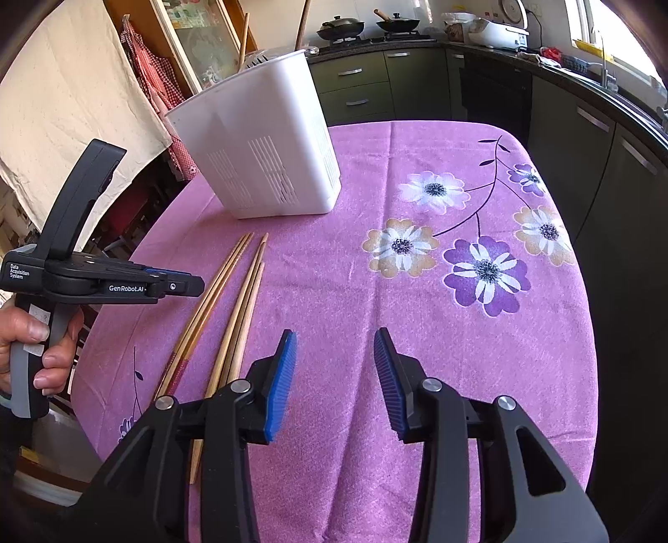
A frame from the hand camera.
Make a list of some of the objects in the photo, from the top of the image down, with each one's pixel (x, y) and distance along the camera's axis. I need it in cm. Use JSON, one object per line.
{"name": "green kitchen cabinet", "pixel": [364, 69], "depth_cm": 119.7}
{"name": "green kitchen cabinet", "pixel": [418, 82], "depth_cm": 122.9}
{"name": "green kitchen cabinet", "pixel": [342, 106], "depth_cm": 142.6}
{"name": "white plastic basket", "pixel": [259, 136], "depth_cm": 18.8}
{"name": "wooden chopstick", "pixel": [239, 323], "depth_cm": 19.8}

